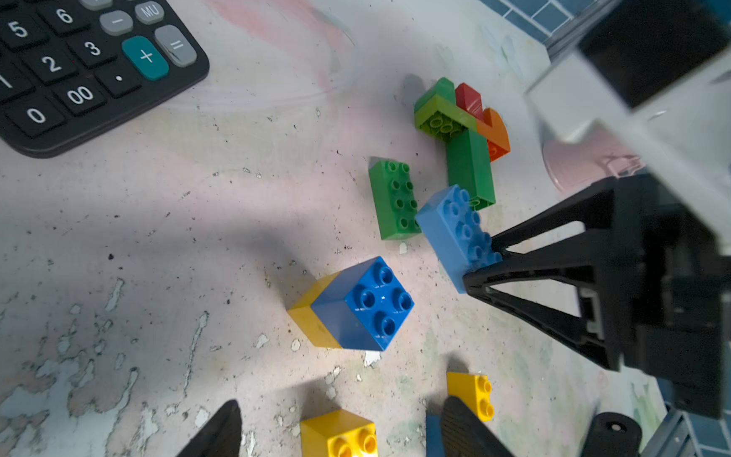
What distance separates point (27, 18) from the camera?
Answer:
130mm
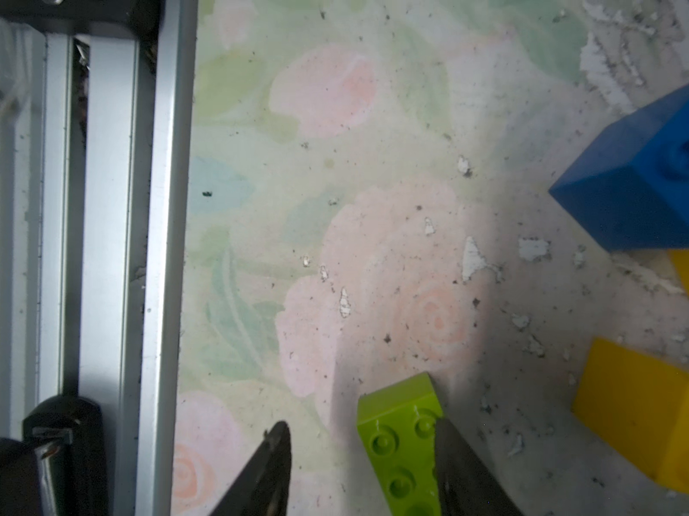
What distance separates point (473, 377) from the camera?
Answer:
118mm
